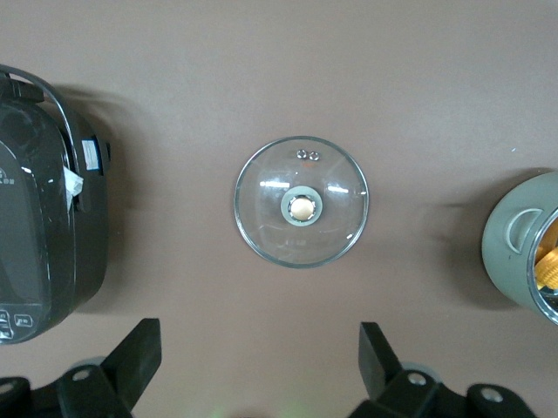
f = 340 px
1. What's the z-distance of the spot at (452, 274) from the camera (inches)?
Approximately 24.8 inches
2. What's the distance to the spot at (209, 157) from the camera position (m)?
Approximately 0.595 meters
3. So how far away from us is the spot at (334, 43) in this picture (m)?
Approximately 0.561 meters
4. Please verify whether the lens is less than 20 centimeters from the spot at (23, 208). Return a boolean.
False
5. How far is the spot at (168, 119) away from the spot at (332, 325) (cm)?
Approximately 48.4 centimeters
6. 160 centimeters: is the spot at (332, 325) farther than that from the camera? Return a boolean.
False
